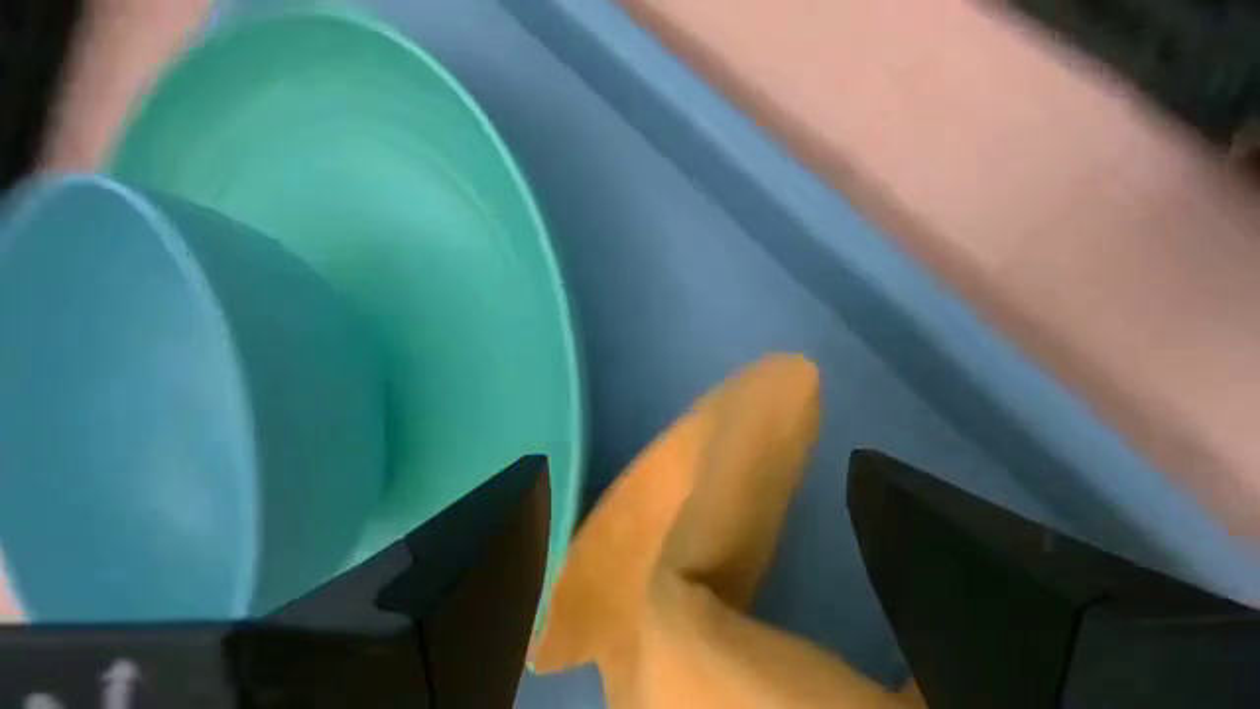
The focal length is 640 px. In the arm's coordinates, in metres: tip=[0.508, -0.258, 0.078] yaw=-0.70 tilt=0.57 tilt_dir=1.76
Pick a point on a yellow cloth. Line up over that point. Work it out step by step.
Yellow cloth: pixel (627, 572)
Spot straight below the gripper: (726, 458)
Error right in the picture ≈ -0.025 m
Error up in the picture ≈ -0.029 m
Picture right, in the arm's axes = (cos(yaw), sin(yaw)) = (cos(-0.70), sin(-0.70)) = (0.765, -0.644)
Picture up, in the arm's axes = (-sin(yaw), cos(yaw)) = (0.644, 0.765)
Move = error right × picture right + error up × picture up = -0.025 × (0.765, -0.644) + (-0.029) × (0.644, 0.765) = (-0.038, -0.006) m
Target = tip + move = (0.508, -0.258) + (-0.038, -0.006) = (0.470, -0.264) m
Length of the move = √((-0.038)² + (-0.006)²) = 0.038 m
Lined up already (within 0.02 m)? 0.038 ≥ 0.02, so no
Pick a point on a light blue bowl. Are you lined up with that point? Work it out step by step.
Light blue bowl: pixel (164, 532)
Spot straight below the gripper: (726, 458)
Error right in the picture ≈ -0.182 m
Error up in the picture ≈ -0.036 m
Picture right, in the arm's axes = (cos(yaw), sin(yaw)) = (cos(-0.70), sin(-0.70)) = (0.765, -0.644)
Picture up, in the arm's axes = (-sin(yaw), cos(yaw)) = (0.644, 0.765)
Move = error right × picture right + error up × picture up = -0.182 × (0.765, -0.644) + (-0.036) × (0.644, 0.765) = (-0.162, 0.090) m
Target = tip + move = (0.508, -0.258) + (-0.162, 0.090) = (0.346, -0.168) m
Length of the move = √((-0.162)² + 0.090²) = 0.185 m
Lined up (within 0.02 m)? 0.185 ≥ 0.02, so no
